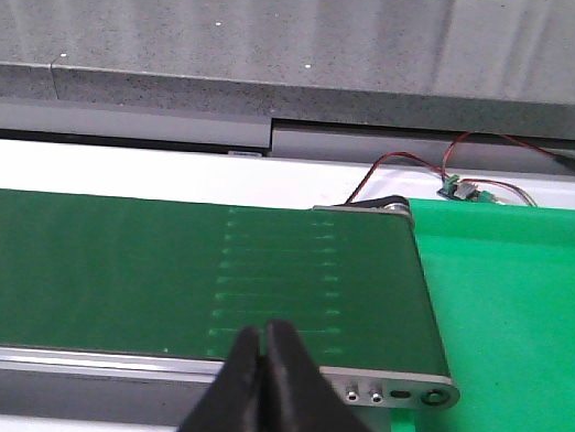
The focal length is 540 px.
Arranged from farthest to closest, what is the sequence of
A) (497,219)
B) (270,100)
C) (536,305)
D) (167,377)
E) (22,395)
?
(270,100) > (497,219) > (536,305) > (22,395) > (167,377)

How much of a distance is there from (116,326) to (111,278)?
0.04 m

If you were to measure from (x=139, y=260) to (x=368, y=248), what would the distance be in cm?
16.0

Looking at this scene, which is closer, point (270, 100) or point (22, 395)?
point (22, 395)

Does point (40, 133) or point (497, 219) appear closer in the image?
point (497, 219)

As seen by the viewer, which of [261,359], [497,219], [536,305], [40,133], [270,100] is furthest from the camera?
[40,133]

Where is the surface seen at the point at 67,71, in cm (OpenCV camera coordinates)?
(-21.1, -13.9, 51.5)

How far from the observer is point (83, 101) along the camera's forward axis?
53.7 centimetres

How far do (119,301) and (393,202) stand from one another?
225 mm

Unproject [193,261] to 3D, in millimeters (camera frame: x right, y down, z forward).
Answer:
(-65, 31, 367)

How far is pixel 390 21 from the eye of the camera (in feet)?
2.20

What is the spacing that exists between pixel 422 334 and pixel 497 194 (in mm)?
265

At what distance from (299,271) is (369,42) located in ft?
1.15

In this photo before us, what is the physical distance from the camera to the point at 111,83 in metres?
0.52

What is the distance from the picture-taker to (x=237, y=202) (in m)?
0.52

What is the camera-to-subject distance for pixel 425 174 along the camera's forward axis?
567 mm

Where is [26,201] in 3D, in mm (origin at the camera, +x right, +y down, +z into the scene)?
(-197, -11, 404)

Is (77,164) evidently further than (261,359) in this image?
Yes

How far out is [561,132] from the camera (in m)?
0.54

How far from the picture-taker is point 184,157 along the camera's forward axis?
568 mm

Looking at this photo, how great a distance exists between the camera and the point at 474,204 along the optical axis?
49.0cm

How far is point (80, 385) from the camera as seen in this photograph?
1.078 feet

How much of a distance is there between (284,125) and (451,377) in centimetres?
32.9
